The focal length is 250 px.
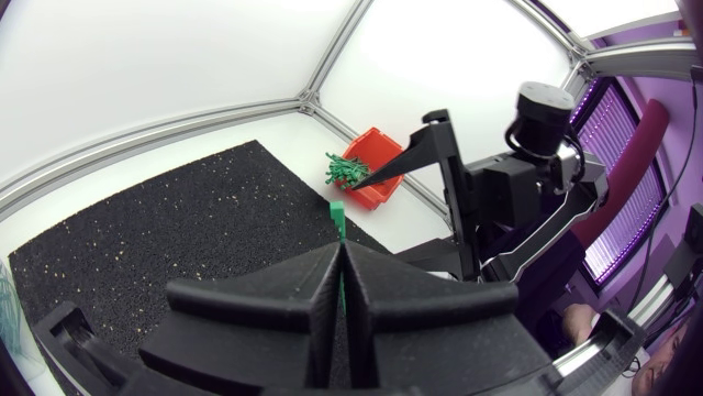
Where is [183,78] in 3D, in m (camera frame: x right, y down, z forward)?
(-0.318, -0.204, 0.401)

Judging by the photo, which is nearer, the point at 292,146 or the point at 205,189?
the point at 205,189

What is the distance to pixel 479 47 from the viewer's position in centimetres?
61.0

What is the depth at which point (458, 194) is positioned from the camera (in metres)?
0.194

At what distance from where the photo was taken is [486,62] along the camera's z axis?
61.9 centimetres

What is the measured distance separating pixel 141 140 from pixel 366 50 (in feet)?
2.331

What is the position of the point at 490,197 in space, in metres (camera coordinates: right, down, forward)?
(0.121, 0.014, 0.176)

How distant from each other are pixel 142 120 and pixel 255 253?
1.144 feet

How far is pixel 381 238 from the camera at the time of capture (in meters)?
0.559

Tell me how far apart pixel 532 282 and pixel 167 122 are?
141.2 cm

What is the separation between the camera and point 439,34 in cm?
64.6

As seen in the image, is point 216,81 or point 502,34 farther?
point 502,34

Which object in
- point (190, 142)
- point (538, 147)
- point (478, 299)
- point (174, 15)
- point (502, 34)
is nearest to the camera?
point (478, 299)

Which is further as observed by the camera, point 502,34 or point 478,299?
point 502,34

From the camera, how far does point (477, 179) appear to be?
18.3 cm

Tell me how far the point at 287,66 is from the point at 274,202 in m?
0.448

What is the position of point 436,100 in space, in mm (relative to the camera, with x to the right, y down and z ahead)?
(304, -252, 727)

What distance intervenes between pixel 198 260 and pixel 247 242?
0.288 feet

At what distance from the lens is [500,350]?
1.10 inches

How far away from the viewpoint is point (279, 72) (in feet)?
2.206

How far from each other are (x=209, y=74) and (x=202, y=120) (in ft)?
0.342

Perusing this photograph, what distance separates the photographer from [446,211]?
0.797 metres

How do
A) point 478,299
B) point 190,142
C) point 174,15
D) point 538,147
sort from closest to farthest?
point 478,299 < point 538,147 < point 174,15 < point 190,142
